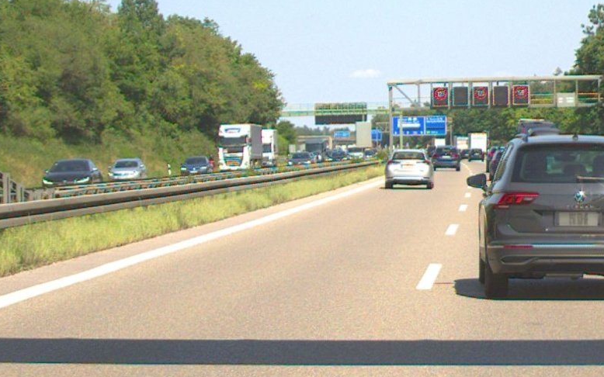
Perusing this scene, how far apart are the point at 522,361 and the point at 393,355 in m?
0.98

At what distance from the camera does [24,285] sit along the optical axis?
92.0 feet

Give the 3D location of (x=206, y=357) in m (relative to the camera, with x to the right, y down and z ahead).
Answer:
(-0.68, 1.19, 18.98)

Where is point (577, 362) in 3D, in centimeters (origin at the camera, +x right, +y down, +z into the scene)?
(193, 121, 1860)

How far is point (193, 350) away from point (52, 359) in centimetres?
130

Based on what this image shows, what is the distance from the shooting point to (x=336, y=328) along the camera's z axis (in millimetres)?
22007

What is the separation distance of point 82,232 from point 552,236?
12488mm

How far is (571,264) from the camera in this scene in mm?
24093

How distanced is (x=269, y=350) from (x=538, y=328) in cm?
312

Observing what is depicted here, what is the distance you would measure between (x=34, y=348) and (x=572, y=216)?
21.3 ft

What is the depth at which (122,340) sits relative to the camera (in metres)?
20.7

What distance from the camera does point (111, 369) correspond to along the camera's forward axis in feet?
59.1

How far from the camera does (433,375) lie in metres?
17.5

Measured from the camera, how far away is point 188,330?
71.5 feet

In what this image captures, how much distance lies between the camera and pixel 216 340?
20.8 metres

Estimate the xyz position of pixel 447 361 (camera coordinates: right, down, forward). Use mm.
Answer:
(1025, 1211, 18746)

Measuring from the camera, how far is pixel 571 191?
24153 millimetres
